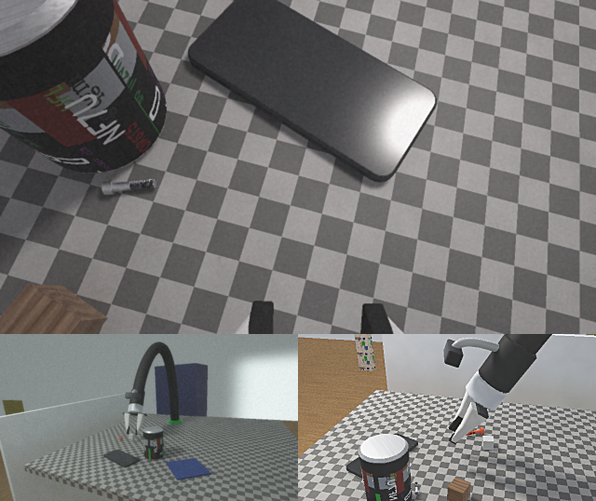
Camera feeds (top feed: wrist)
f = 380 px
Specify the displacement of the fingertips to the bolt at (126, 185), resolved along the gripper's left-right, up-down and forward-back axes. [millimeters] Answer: left: 101 mm, up: 36 mm, forward: 67 mm
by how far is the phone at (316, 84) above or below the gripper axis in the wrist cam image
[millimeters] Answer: up: 90 mm
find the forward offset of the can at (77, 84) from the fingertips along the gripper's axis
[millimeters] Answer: about 15 mm
